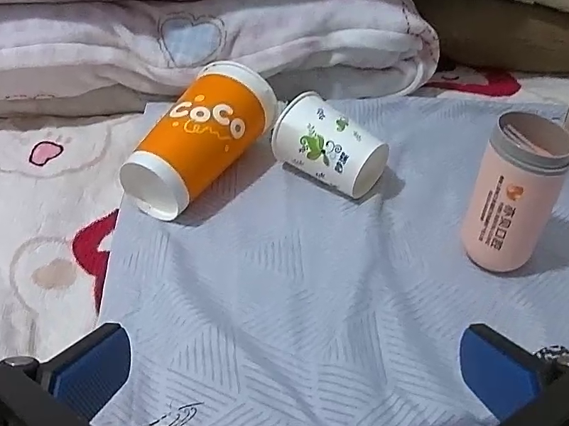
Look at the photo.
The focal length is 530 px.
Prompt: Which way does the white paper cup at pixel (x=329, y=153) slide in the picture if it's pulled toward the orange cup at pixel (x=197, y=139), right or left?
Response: left

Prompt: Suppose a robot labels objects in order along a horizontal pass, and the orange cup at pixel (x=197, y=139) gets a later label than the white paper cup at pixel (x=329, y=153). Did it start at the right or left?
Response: right

